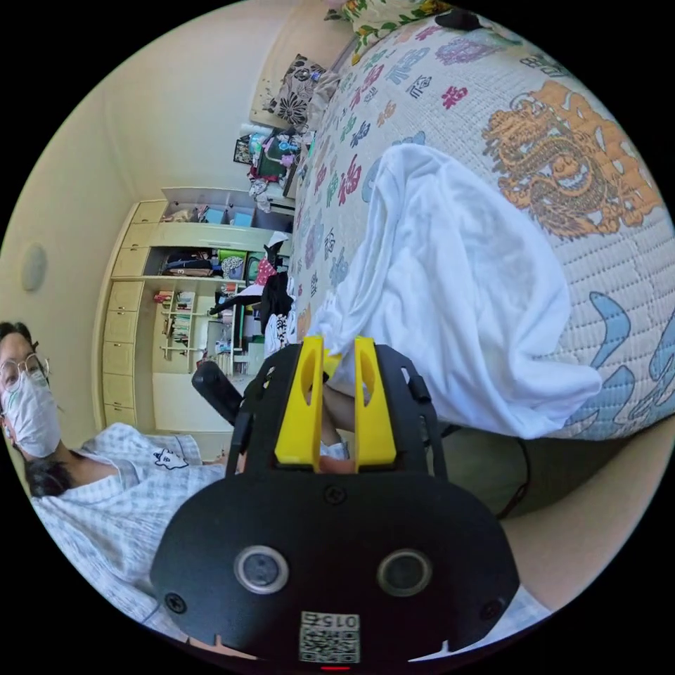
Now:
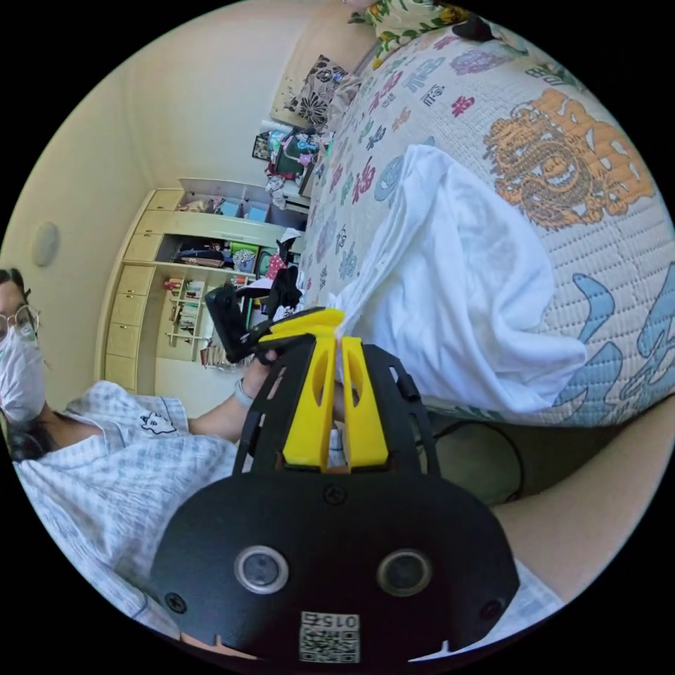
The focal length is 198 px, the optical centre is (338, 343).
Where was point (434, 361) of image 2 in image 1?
[441, 384]
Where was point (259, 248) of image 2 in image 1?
[247, 254]
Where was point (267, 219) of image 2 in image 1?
[253, 224]
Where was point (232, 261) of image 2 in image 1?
[221, 269]
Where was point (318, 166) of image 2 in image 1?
[301, 167]
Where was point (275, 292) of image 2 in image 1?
[267, 300]
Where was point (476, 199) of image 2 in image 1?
[478, 200]
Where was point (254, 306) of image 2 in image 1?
[247, 312]
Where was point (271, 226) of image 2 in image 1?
[257, 230]
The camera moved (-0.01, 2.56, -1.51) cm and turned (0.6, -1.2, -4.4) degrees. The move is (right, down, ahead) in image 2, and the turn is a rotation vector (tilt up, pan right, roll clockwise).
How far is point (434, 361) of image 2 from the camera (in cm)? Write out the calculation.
Same point in image 1: (441, 384)
Lens distortion: too large to triangulate
Depth by eye ≈ 15.2 cm
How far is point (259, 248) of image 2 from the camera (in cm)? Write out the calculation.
Same point in image 1: (247, 254)
Lens distortion: too large to triangulate
Depth by eye ≈ 238.6 cm
